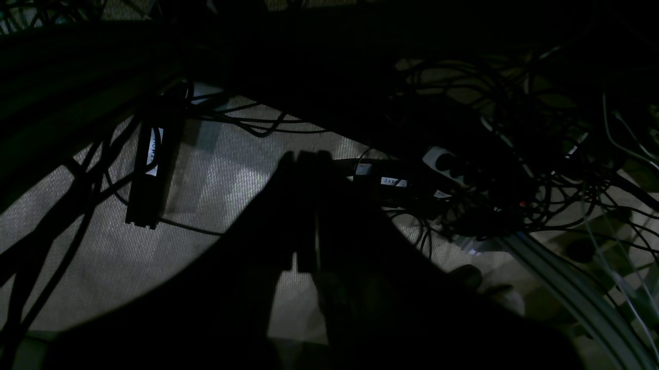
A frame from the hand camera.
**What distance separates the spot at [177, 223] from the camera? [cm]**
59.3 cm

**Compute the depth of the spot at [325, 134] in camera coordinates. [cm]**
58.6 cm

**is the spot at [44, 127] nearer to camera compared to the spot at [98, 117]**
Yes

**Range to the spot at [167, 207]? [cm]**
57.7 cm

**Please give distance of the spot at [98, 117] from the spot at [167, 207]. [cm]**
43.1 cm

